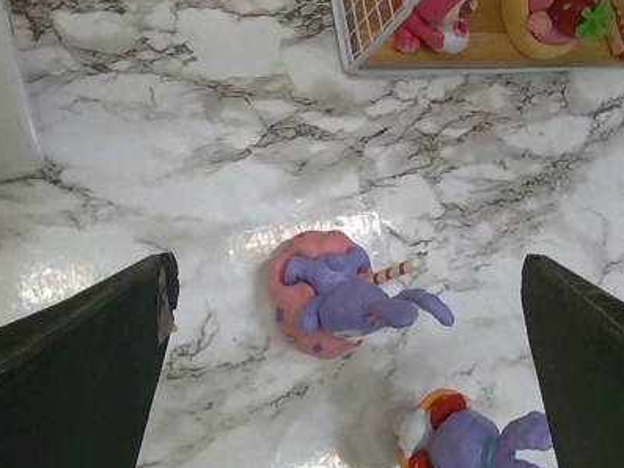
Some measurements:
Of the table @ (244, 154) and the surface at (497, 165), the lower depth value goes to the table @ (244, 154).
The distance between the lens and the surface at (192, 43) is 32.9 cm.
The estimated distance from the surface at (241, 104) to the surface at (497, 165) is 16.4 cm.
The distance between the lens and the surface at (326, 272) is 30.0 cm.
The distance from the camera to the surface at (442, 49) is 34.4 cm.
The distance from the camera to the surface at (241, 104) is 33.2 cm.
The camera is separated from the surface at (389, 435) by 32.9 cm.
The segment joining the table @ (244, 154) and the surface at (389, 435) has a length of 16.7 cm.
